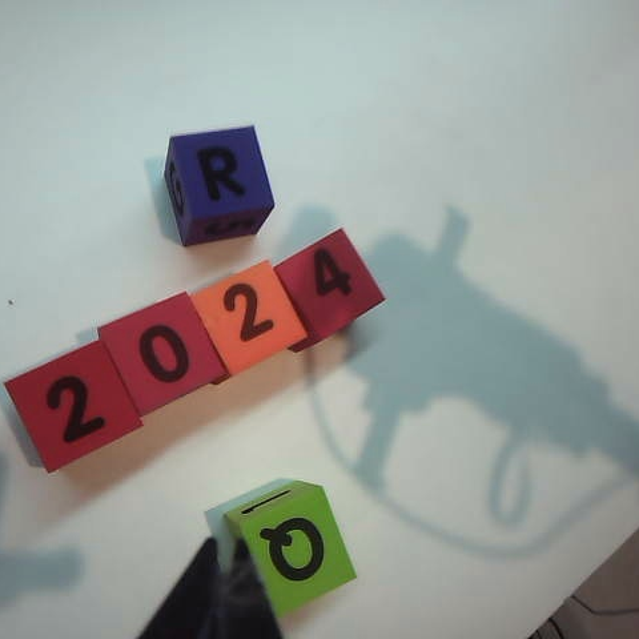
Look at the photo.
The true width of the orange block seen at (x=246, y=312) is 50mm.
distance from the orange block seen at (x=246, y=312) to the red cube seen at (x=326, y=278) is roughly 53mm
